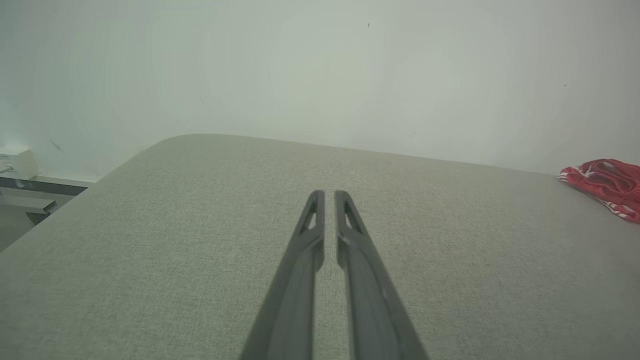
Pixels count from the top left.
Taking the surface at (561,311) as the closer one, how much farther is the surface at (81,19), in cm?
=> 30.9 cm
Taking the surface at (196,346) as the closer one, how much farther is the surface at (298,121), in cm?
=> 49.6 cm
Taking the surface at (564,330) as the closer one, how much farther is the surface at (337,51), in cm?
=> 37.2 cm
In this picture, how far from the camera is the surface at (424,233), in cm?
=> 28.6 cm
